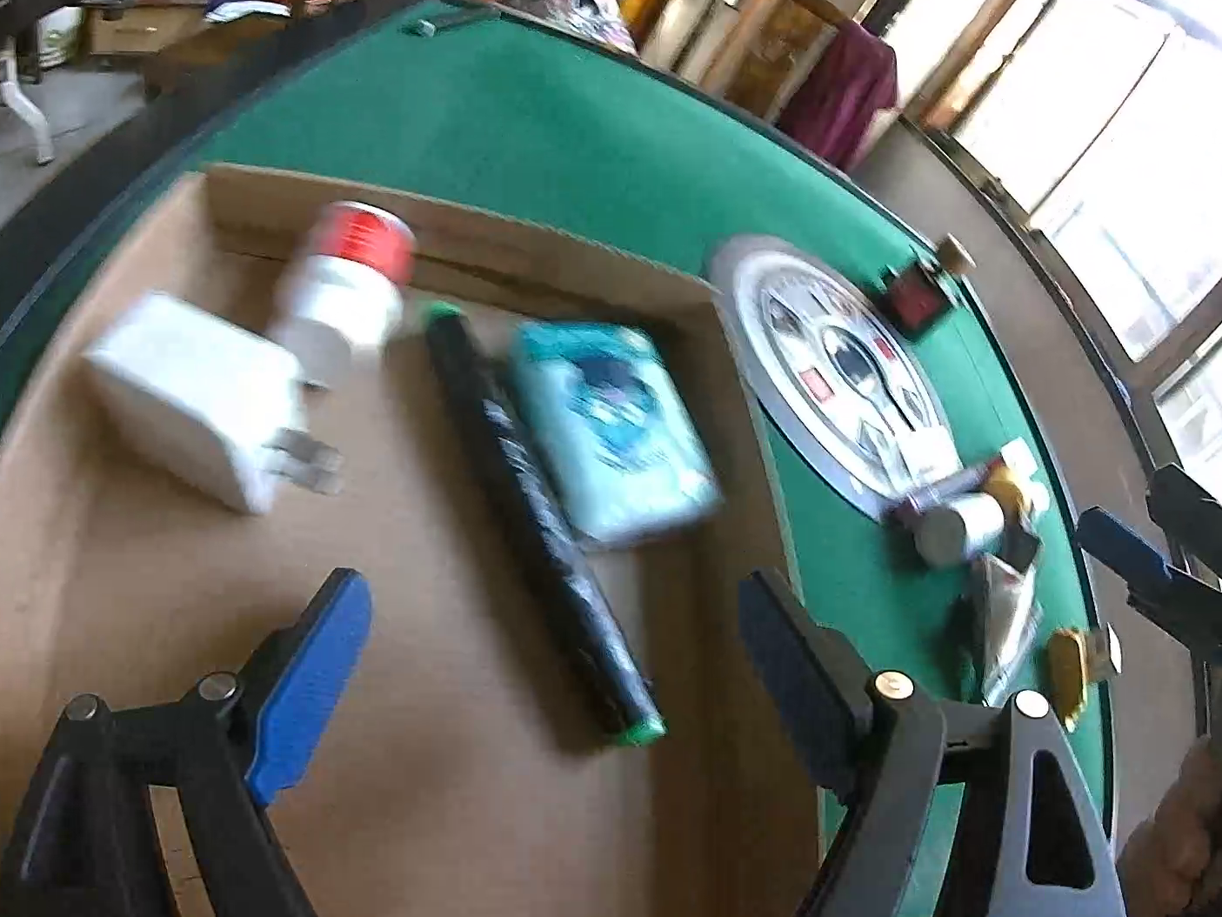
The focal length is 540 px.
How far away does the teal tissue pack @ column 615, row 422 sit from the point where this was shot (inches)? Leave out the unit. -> 6.4
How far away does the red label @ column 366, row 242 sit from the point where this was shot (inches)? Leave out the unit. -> 6.0
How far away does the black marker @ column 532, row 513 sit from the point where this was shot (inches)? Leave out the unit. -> 5.5
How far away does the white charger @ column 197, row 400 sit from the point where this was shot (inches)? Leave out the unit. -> 3.6
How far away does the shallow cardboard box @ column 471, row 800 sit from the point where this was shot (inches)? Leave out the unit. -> 4.2
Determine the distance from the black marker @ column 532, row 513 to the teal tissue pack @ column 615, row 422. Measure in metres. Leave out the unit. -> 0.042
